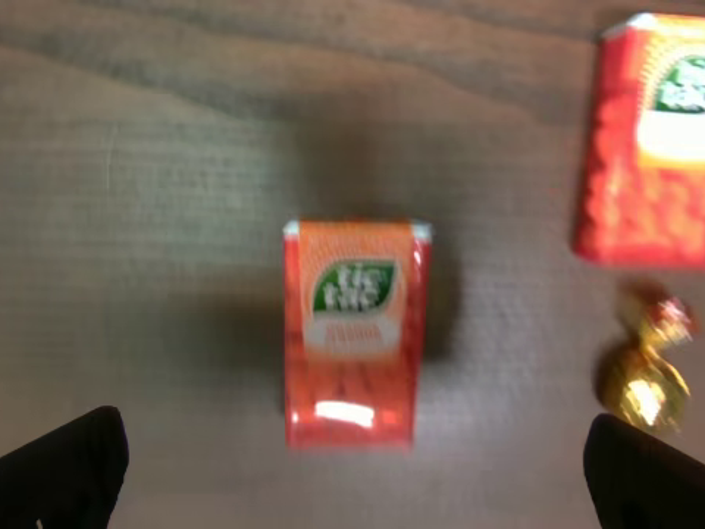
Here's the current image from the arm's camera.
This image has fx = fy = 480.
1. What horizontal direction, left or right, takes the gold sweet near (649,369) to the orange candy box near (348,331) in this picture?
left
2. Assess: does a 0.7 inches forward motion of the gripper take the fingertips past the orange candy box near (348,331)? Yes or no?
no
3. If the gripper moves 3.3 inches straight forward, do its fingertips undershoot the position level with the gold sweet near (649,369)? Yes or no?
no
